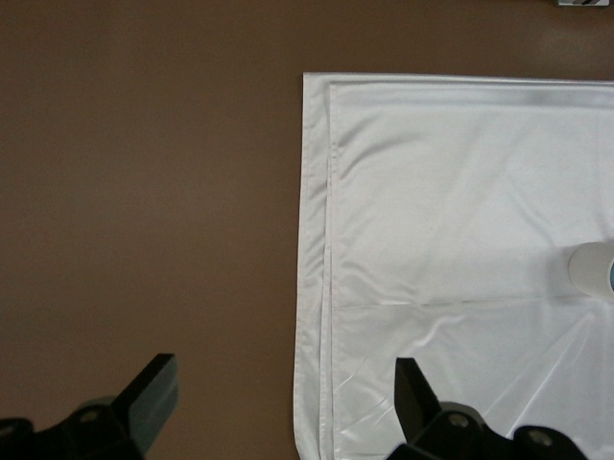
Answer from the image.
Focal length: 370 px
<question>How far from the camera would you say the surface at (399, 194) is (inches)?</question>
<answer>23.3</answer>
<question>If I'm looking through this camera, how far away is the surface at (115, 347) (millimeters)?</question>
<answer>588</answer>
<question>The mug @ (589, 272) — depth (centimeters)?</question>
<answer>55.3</answer>
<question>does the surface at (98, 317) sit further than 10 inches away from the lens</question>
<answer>Yes.</answer>
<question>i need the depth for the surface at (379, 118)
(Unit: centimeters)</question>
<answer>58.6</answer>
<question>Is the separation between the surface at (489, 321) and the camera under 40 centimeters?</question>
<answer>No.</answer>
